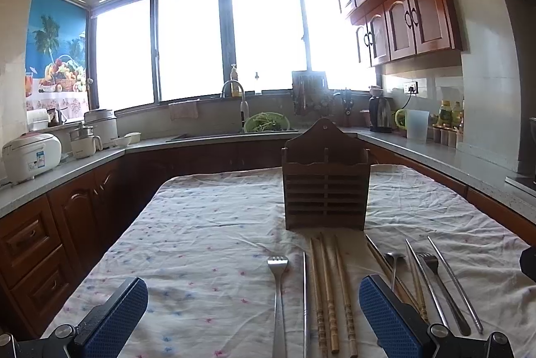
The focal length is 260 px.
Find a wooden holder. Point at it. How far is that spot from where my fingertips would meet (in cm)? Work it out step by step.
Where the fingertips would meet: at (251, 270), depth ≈ 13.1 cm
Wooden holder: at (325, 164), depth ≈ 39.2 cm
Forward = object depth - fingertip depth = 39.2 - 13.1 = 26.1 cm
Right of the fingertips ≈ 11.7 cm
Down from the fingertips ≈ -9.7 cm
Straight-line distance = sqrt(forward^2 + right^2 + down^2) = sqrt(26.1^2 + 11.7^2 + (-9.7)^2) = 30.2 cm
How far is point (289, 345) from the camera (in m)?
0.22
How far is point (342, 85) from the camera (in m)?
1.94
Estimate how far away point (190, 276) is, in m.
0.33
